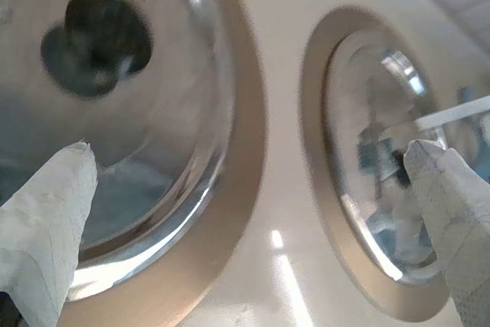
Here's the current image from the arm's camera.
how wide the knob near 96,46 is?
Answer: approximately 1.8 inches
